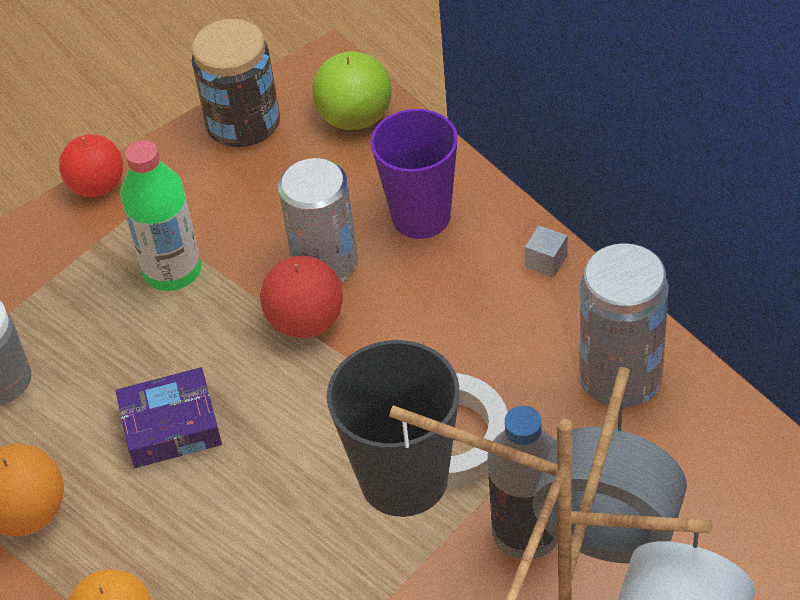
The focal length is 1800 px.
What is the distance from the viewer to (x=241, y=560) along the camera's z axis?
157.9 cm

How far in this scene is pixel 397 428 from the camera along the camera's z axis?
126.2 centimetres

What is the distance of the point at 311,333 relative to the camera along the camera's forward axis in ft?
5.589

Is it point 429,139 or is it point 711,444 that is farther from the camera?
point 429,139

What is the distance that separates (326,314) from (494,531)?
0.276 meters

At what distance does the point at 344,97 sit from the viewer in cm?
185.3

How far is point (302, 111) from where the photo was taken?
193.4 centimetres

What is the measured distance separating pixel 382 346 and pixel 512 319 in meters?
0.538

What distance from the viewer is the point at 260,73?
183.8cm

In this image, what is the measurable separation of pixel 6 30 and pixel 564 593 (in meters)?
2.452

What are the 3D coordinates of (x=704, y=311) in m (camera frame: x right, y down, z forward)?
(0.337, 0.013, 1.989)

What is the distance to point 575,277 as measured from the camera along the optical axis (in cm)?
175.8

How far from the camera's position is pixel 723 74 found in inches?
67.60

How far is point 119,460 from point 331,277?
261 mm

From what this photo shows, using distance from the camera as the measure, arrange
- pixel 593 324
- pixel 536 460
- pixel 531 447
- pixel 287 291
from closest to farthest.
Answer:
1. pixel 536 460
2. pixel 531 447
3. pixel 593 324
4. pixel 287 291

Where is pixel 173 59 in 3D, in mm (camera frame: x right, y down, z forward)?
(-419, -444, 3318)

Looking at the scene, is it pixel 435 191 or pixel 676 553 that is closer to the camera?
pixel 676 553
